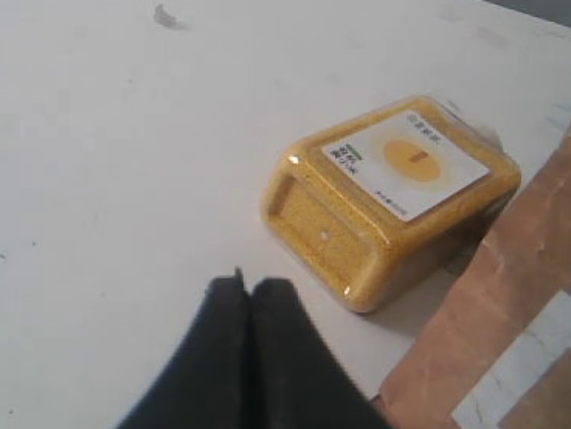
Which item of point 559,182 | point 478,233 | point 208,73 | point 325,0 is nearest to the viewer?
point 559,182

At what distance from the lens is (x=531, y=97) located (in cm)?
63.7

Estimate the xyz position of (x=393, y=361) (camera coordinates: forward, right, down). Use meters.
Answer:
(0.376, 0.050, 0.068)

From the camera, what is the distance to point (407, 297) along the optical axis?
41.0cm

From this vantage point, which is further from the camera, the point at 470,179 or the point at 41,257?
the point at 470,179

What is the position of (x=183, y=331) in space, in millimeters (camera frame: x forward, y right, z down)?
(343, -45, 51)

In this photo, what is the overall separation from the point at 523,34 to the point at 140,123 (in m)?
0.444

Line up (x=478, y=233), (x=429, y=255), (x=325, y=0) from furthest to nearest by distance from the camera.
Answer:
(x=325, y=0)
(x=478, y=233)
(x=429, y=255)

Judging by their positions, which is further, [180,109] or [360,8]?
[360,8]

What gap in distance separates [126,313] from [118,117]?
0.139m

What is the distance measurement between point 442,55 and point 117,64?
0.294 meters

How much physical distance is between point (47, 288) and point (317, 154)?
0.143 metres

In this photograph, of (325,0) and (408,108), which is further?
(325,0)

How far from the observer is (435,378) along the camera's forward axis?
0.990 ft

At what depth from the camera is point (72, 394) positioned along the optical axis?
304mm

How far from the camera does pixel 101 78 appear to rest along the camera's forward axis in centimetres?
45.5

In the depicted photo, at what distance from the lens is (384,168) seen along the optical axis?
394mm

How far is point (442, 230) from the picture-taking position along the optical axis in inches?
15.07

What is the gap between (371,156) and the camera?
39.8 cm

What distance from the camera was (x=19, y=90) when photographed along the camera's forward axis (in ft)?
1.383

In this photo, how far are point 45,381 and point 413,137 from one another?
0.755 feet

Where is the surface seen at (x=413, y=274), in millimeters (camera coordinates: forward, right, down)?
(394, 64, 29)

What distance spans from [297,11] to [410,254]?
0.306m
